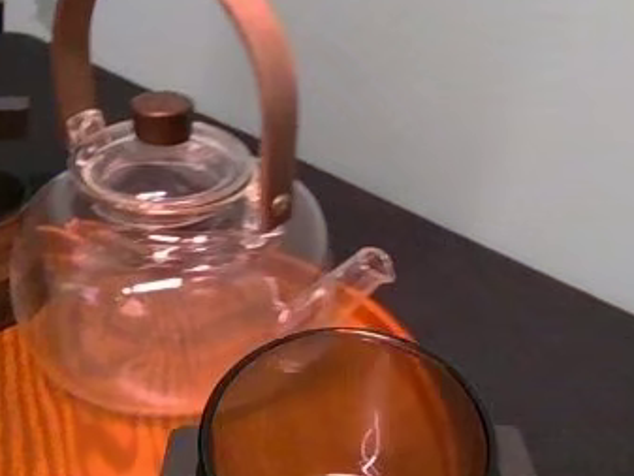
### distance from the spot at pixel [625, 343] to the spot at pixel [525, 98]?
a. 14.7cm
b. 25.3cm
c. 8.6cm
a

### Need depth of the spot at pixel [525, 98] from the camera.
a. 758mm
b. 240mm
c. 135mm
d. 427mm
d

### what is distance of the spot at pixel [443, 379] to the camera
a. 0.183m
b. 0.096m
a

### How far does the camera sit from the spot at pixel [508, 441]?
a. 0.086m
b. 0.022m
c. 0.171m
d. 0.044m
c

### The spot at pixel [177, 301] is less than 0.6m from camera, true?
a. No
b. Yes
b

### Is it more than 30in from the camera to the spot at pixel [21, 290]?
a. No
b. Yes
a

